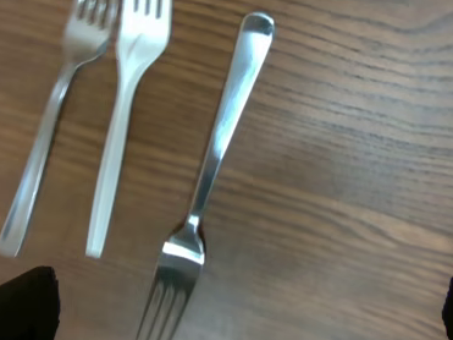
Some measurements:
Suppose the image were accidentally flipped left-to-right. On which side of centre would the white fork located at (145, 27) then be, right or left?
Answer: Right.
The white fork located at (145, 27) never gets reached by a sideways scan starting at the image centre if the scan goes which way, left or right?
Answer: Right.
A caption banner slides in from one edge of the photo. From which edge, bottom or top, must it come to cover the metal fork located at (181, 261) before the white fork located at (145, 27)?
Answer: Bottom.
